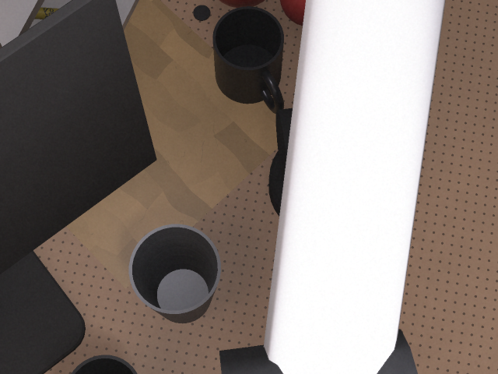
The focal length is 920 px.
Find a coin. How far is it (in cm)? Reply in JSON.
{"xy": [201, 12], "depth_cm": 103.3}
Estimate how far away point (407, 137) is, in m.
0.408
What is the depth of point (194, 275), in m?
0.933
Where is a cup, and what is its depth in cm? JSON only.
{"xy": [176, 272], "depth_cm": 93.4}
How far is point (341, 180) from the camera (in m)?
0.405
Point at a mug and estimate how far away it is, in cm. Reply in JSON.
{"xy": [249, 48], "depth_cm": 101.6}
